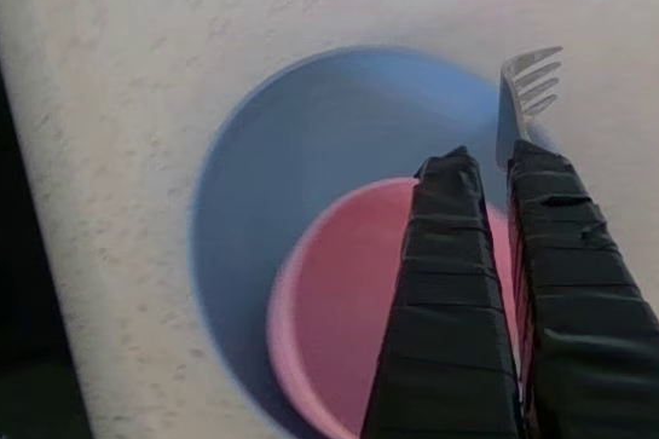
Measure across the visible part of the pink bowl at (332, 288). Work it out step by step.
Actual span ≈ 8.6 cm
Opposite edges: (302, 416), (357, 189)
Span in the image = √((357 - 302)² + (416 - 189)²) = 234 px
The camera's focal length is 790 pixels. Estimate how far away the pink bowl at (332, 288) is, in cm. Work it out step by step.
Depth = focal length · actual span / span in the image = 790 · 8.6 / 234 = 29.0 cm
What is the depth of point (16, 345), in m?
0.289
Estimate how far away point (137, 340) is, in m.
0.313
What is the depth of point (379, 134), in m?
0.375
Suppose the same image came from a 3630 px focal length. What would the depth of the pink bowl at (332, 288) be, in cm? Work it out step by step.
Depth = focal length · actual span / span in the image = 3630 · 8.6 / 234 = 133.4 cm
